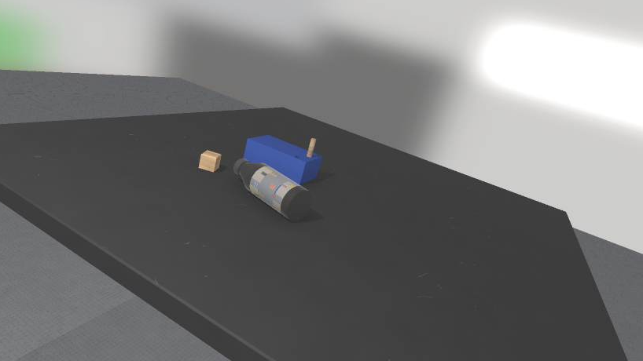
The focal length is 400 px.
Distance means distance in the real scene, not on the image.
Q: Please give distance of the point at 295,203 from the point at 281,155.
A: 19.1 centimeters
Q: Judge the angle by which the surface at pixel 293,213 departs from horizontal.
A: 90 degrees
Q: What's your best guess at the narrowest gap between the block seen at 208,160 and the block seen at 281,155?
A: 8.2 centimeters
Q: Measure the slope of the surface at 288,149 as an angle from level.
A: 0 degrees
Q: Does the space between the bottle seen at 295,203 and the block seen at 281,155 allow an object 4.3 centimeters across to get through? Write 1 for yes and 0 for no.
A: 1
